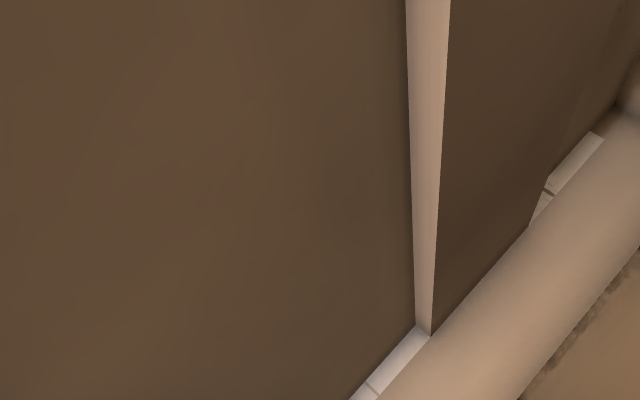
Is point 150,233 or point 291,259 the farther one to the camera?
point 291,259

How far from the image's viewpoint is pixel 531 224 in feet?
2.039

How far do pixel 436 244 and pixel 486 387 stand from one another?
0.259 meters

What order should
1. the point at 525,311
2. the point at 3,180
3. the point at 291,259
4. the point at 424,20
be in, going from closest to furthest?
the point at 3,180 < the point at 424,20 < the point at 291,259 < the point at 525,311

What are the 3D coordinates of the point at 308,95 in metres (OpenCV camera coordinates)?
(-0.004, -0.037, 0.192)

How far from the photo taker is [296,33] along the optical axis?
0.168m

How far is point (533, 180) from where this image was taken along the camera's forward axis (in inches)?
18.92

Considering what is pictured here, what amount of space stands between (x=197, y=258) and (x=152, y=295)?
0.066 ft

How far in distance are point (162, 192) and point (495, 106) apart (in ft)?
0.613

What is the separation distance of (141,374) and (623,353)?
0.177 meters

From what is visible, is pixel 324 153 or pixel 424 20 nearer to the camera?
pixel 424 20

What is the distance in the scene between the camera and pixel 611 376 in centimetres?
11.0

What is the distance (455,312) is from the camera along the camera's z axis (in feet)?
1.933

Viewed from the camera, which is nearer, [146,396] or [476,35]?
[476,35]

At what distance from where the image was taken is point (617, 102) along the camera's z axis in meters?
0.669

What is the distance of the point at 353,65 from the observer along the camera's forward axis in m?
0.202

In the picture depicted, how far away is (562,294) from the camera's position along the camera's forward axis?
580mm

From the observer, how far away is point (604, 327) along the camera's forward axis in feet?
0.707

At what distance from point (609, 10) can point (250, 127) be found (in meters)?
0.267

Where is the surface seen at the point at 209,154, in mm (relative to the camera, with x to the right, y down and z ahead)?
(-35, -14, 172)

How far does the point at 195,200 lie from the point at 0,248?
6.0 centimetres

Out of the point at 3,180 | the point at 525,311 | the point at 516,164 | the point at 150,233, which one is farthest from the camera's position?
the point at 525,311

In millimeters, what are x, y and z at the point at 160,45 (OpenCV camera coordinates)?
(-39, -38, 134)
